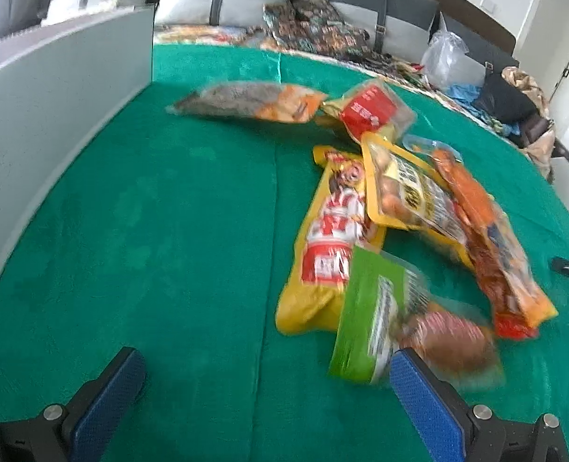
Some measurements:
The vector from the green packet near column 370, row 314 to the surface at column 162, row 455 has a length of 11.0 cm.
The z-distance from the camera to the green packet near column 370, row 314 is 12.4 cm.
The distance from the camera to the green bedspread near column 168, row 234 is 15.6 cm.
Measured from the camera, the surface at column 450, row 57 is 96.7 cm away.
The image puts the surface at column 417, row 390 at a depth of 8.2 cm.
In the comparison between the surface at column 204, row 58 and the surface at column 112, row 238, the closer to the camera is the surface at column 112, row 238.
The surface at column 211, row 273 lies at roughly 14.7 cm from the camera.
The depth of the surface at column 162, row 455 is 8.3 cm.
